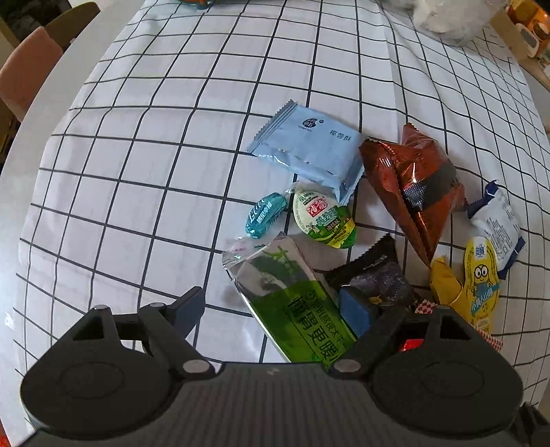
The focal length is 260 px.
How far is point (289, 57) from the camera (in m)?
0.214
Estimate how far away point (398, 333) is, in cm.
7.8
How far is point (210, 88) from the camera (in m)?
0.204
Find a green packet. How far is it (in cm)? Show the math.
Location: (272, 276)
Edges: (258, 321), (318, 281)
Span in pixels = sqrt((318 - 258)^2 + (321 - 281)^2) = 72 px
Real span ≈ 4.4 cm
Depth = focal length * real span / span in pixels = 260 * 4.4 / 72 = 15.9 cm
